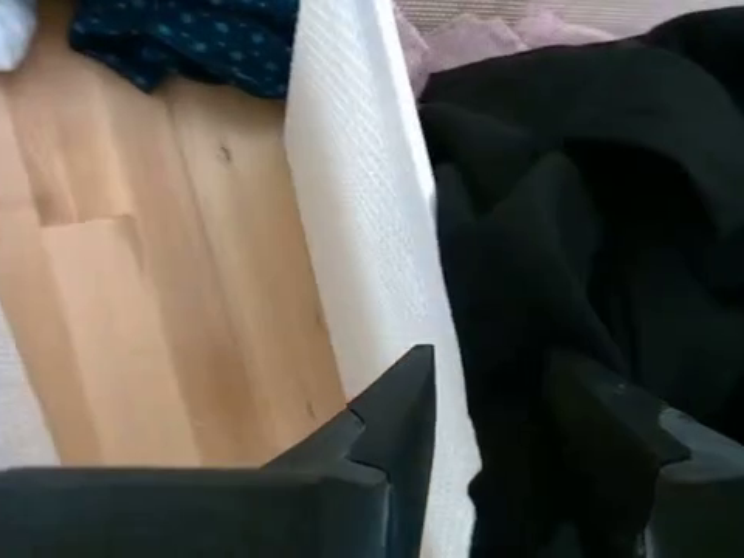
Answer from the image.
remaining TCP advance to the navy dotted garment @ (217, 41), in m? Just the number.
0.212
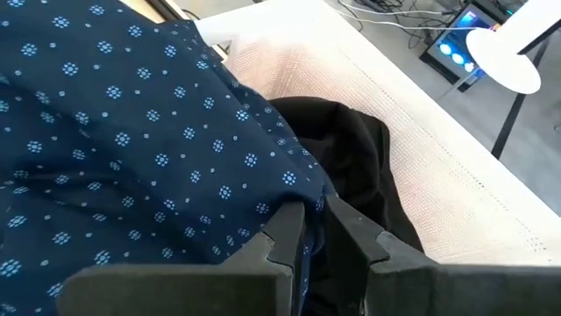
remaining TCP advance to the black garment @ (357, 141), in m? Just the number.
0.143
